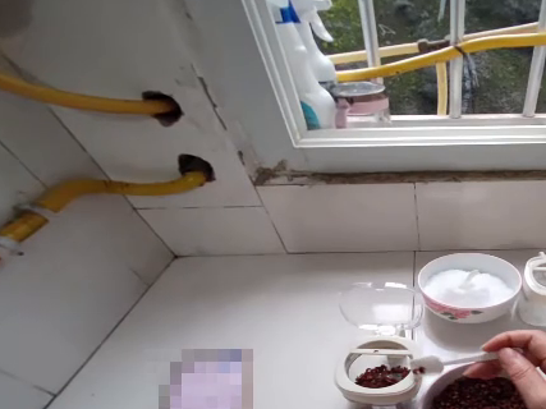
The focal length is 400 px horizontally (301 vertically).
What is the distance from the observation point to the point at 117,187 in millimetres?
600

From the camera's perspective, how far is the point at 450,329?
0.406 metres

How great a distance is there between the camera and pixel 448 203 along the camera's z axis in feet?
1.632

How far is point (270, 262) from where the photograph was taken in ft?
2.098

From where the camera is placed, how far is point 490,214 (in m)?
0.490

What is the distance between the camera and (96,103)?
50.4cm

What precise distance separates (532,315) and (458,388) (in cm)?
14.8

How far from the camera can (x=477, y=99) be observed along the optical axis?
7.146m

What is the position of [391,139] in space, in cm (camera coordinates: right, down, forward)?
(14.4, -11.2, 52.9)

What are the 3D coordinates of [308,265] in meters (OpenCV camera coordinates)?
(0.044, 0.114, 0.606)

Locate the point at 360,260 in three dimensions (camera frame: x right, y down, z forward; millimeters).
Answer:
(116, 103, 585)

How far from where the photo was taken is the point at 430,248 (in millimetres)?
556

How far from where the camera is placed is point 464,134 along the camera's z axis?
502 millimetres
